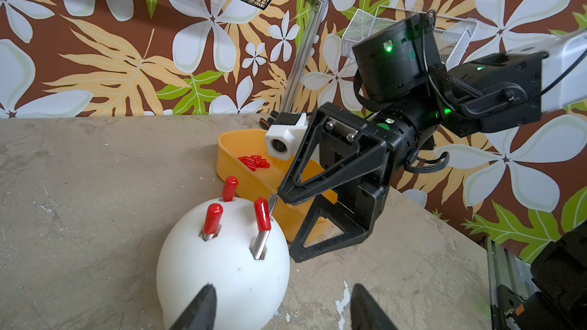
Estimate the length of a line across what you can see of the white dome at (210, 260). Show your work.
True size ≈ 10.5 cm
Edges: (170, 231), (277, 308)
Size in the image = √((277 − 170)² + (308 − 231)²) = 132 px
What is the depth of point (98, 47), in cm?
44.5
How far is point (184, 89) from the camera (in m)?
0.614
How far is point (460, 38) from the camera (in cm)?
53.7
